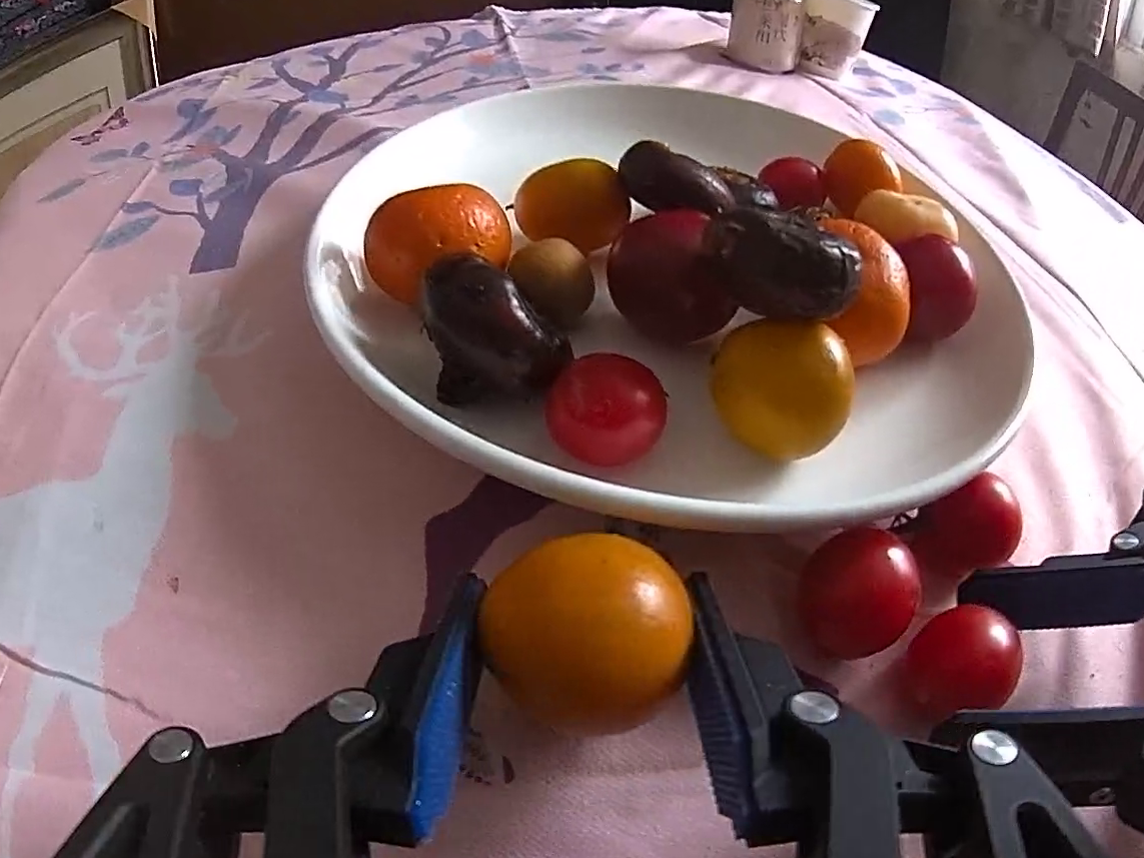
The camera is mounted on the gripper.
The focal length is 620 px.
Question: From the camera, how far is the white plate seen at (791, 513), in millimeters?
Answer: 116 mm.

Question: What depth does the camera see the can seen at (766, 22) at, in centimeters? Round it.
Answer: 42 cm.

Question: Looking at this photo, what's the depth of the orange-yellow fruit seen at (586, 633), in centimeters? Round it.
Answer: 9 cm.

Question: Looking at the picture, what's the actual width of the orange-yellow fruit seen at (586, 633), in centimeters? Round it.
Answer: 4 cm.

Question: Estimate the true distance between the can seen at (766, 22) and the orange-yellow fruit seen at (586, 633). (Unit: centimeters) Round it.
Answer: 53 cm.

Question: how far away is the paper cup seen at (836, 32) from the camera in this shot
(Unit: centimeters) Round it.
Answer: 43 cm.

